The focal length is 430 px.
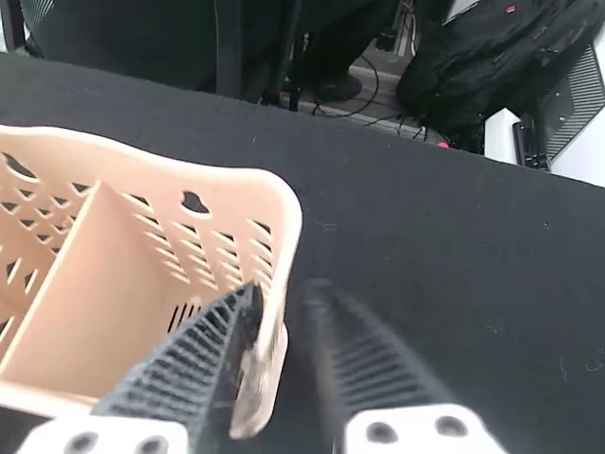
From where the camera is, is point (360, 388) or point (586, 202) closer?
point (360, 388)

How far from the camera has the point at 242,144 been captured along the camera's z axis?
1.054 feet

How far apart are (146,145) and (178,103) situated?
44 mm

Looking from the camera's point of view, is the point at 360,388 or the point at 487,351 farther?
the point at 487,351

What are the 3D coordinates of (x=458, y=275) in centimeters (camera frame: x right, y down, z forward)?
(10.5, 3.6, 28.1)

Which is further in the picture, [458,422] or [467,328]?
[467,328]

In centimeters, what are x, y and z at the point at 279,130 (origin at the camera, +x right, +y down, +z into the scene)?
(-1.4, -6.9, 32.8)

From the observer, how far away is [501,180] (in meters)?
0.320

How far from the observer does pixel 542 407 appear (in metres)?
0.247

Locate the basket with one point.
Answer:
[113,264]

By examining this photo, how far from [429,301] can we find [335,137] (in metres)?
0.139

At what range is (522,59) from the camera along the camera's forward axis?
0.884m

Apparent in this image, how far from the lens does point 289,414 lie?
24.1 centimetres

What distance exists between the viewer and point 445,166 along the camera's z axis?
12.72 inches

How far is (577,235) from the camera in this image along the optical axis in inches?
11.80

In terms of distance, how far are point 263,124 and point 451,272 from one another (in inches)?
6.86

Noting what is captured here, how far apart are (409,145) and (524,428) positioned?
200 mm

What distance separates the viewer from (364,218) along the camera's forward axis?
0.298 m
